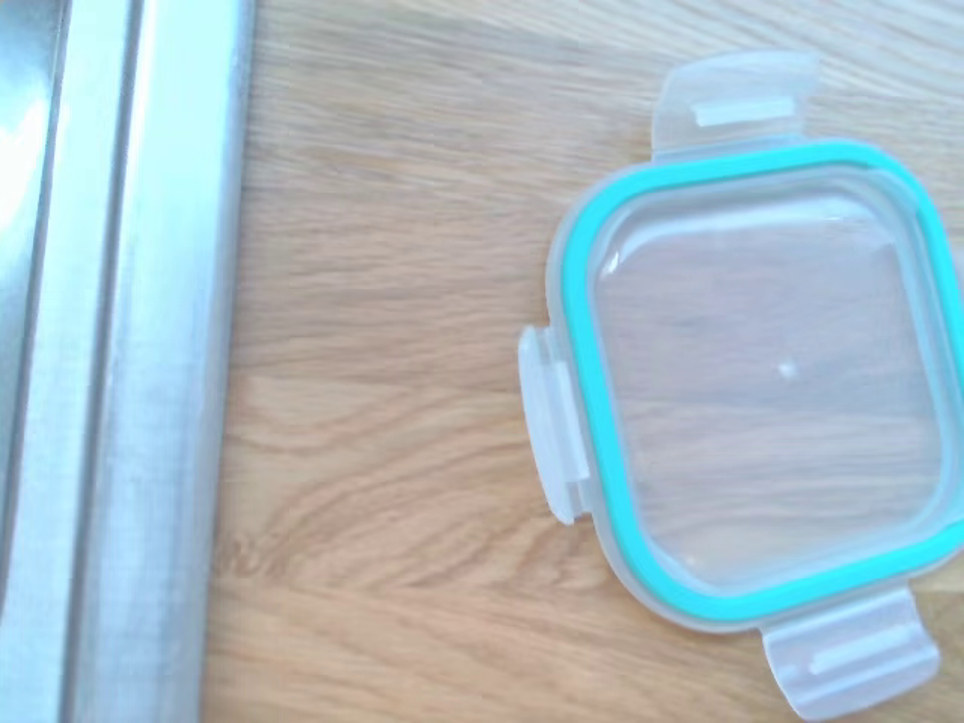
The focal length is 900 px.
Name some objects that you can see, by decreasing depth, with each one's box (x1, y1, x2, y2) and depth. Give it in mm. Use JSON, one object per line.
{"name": "clear plastic container lid", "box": [520, 51, 964, 720], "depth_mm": 261}
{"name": "stainless steel sink", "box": [0, 0, 253, 723], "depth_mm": 217}

